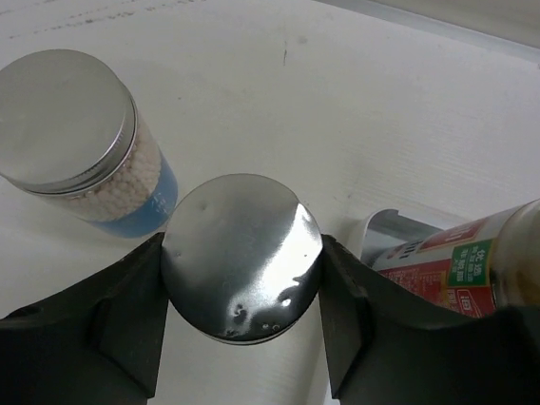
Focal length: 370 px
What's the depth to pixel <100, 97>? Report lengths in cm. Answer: About 13.8 centimeters.
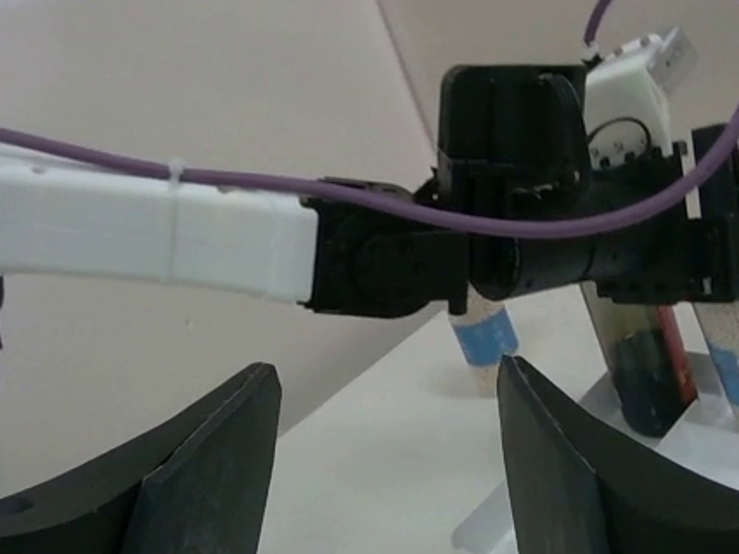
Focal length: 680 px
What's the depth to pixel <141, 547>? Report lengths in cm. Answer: About 7.7 centimeters.
